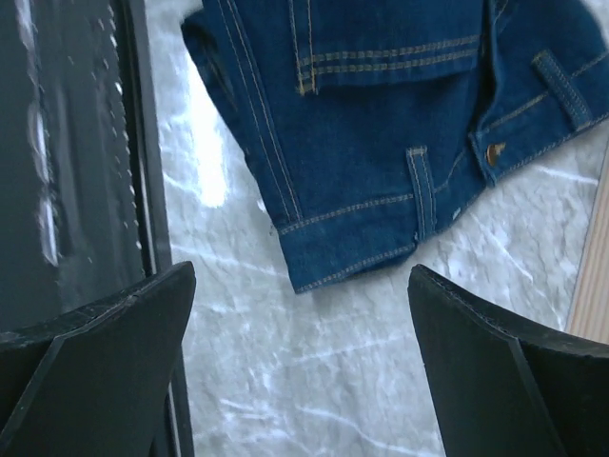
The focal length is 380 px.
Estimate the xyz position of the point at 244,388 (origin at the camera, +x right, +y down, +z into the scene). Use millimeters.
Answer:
(-49, 118, 271)

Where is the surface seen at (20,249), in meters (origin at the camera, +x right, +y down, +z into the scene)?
(-0.215, 0.017, 0.272)

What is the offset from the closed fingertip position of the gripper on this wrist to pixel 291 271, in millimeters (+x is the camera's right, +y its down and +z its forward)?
(-7, 8, 74)

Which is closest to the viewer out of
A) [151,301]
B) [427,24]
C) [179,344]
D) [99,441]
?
[99,441]

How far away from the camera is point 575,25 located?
0.841ft

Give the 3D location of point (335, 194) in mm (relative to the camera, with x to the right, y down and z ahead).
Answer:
(14, -19, 220)

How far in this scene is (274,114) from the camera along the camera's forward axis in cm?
19.7

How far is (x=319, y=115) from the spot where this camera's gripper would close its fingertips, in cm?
9.3

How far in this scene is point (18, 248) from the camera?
10.73 inches

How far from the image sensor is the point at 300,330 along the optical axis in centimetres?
27.4

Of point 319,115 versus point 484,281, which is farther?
point 484,281

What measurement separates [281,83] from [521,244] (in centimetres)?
21.5

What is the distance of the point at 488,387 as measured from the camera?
0.081 meters

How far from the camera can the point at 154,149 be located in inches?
11.14

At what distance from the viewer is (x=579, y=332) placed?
0.264 meters

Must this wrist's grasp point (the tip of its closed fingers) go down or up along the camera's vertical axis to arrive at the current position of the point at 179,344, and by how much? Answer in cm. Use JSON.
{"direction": "down", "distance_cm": 2.4}

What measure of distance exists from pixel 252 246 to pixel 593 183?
265mm

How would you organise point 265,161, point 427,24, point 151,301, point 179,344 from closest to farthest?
point 151,301 → point 179,344 → point 427,24 → point 265,161

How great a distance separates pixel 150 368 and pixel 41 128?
0.846 feet

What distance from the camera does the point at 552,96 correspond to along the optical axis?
26.8 centimetres

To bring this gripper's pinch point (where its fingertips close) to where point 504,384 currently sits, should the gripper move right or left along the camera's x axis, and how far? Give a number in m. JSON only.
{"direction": "right", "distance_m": 0.044}

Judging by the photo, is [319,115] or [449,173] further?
[449,173]

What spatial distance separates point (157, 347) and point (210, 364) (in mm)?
170

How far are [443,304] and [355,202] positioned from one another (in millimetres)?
121

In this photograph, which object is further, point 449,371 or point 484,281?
point 484,281

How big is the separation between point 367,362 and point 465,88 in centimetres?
19.4

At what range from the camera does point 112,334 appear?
3.56 inches
